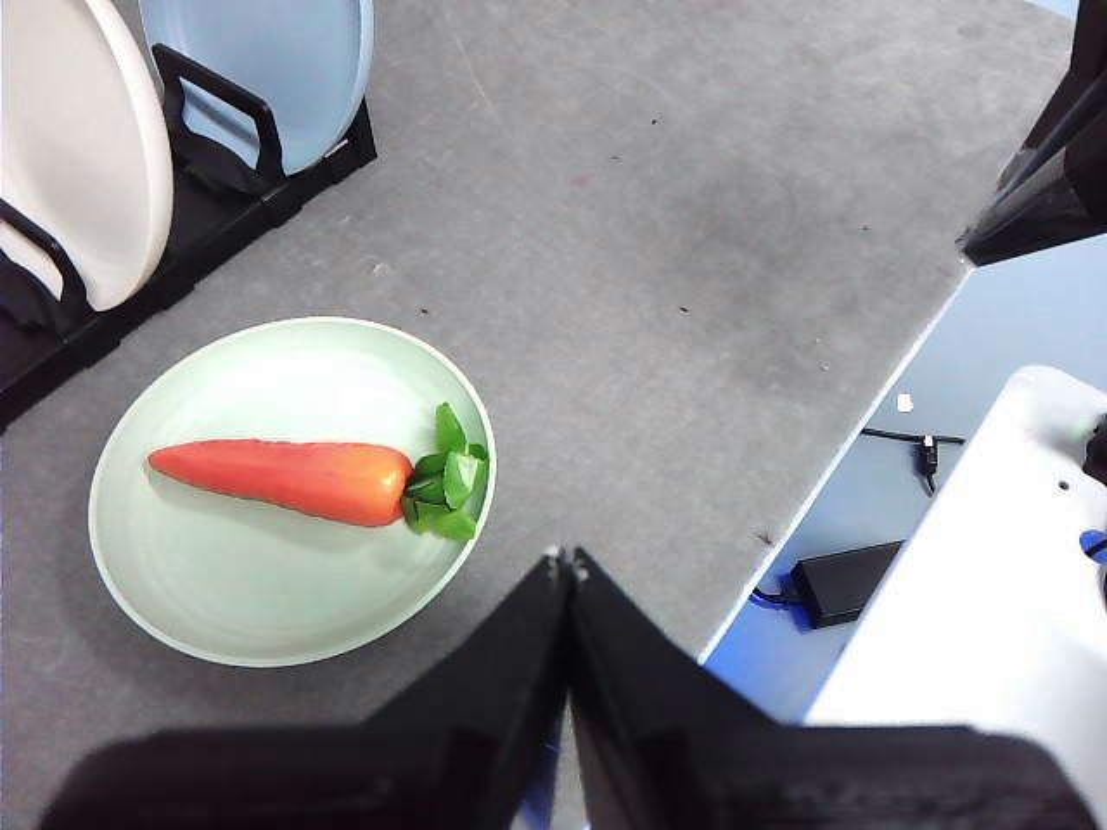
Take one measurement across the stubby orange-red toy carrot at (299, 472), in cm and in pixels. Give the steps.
Actual size ≈ 13.2 cm
Endpoints: (157, 449), (403, 490)
Size in the image = √((403 - 157)² + (490 - 449)²) = 249 px
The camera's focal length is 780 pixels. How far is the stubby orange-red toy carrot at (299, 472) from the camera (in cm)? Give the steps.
Distance from the camera = focal length × actual size / size in the image = 780 × 13.2 / 249 = 41.3 cm
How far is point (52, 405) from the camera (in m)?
0.454
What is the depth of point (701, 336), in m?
0.483
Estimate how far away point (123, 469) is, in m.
0.402
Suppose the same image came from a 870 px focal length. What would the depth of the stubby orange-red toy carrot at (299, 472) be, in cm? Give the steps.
Distance from the camera = focal length × actual size / size in the image = 870 × 13.2 / 249 = 46.1 cm
